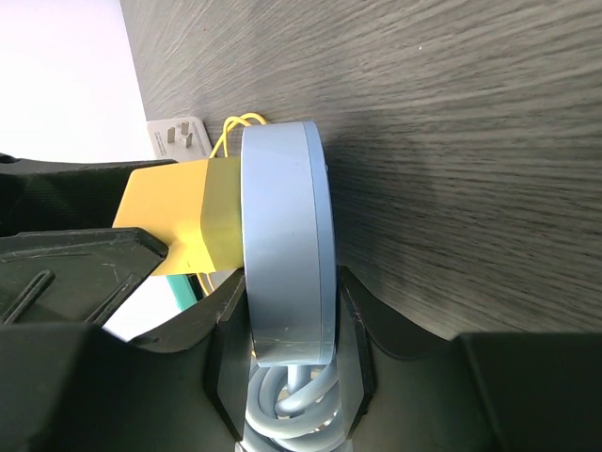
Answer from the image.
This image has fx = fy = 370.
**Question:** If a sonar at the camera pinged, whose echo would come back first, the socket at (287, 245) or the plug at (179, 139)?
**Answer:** the socket

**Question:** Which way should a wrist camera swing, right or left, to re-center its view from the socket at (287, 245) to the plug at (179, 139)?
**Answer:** left

